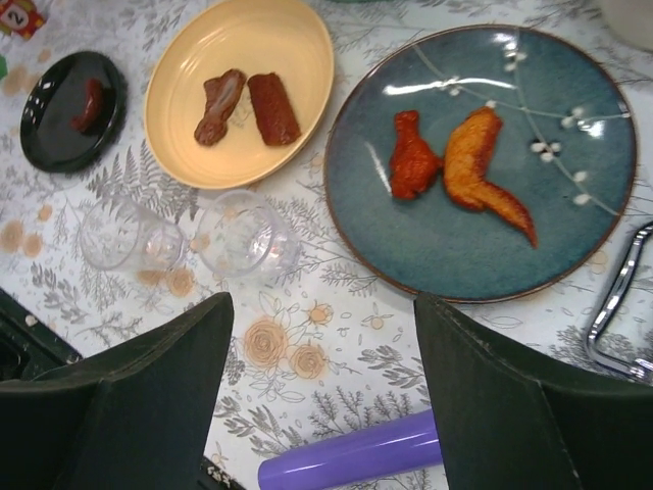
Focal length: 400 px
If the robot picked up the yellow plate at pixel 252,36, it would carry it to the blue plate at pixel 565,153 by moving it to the right in the frame.
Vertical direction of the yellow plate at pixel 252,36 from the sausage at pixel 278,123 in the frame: up
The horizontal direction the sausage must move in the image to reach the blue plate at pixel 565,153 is right.
